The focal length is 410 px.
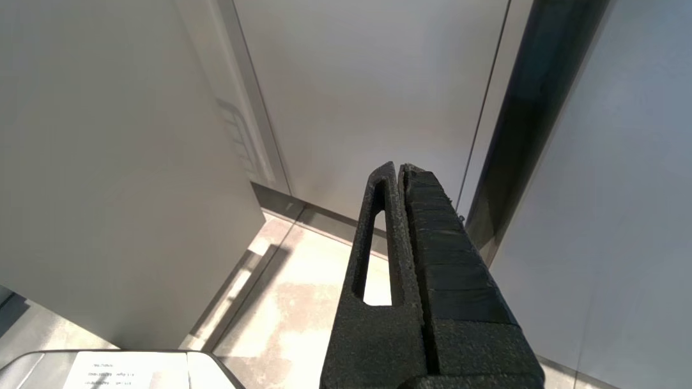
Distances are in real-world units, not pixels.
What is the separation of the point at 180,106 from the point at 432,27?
1.016ft

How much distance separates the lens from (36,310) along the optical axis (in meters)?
0.851

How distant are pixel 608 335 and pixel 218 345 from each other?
25.91 inches

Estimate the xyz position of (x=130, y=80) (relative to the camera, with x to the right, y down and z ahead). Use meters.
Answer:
(-0.221, -0.117, 0.426)

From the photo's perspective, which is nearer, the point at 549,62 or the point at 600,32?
the point at 600,32

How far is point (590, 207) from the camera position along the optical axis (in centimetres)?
39.5

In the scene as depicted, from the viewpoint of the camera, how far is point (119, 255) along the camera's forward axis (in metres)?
0.496

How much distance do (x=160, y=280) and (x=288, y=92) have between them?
1.046ft

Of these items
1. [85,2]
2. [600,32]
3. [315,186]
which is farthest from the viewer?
[315,186]

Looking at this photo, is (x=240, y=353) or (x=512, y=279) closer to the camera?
(x=512, y=279)

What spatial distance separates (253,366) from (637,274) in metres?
0.626

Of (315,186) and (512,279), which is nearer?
(512,279)

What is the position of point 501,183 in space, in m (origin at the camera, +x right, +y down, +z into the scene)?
(0.198, -0.015, 0.515)

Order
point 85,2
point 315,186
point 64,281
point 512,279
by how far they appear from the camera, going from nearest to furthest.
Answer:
point 85,2, point 64,281, point 512,279, point 315,186

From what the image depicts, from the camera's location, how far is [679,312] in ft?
1.454

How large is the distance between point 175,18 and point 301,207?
544mm

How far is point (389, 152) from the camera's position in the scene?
0.574 metres

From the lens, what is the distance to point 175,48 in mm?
464

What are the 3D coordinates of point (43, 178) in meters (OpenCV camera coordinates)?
(-0.276, -0.015, 0.381)

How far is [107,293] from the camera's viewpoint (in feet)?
1.633

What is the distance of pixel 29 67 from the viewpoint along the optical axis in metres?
0.338

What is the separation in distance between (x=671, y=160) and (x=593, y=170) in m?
0.061

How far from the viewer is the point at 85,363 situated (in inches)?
19.51
